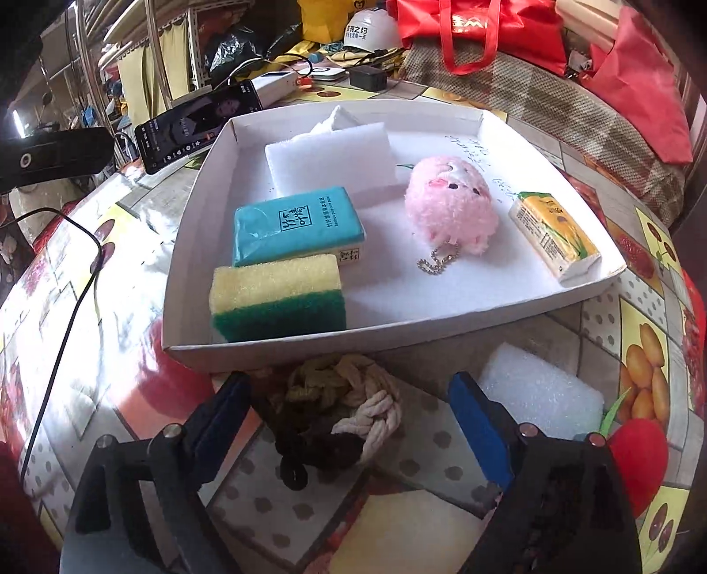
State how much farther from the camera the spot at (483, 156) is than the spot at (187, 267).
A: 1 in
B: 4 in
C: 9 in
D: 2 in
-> B
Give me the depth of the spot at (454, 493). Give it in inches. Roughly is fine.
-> 4 in.
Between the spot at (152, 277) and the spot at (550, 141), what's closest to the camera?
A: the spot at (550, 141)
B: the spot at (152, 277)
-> B
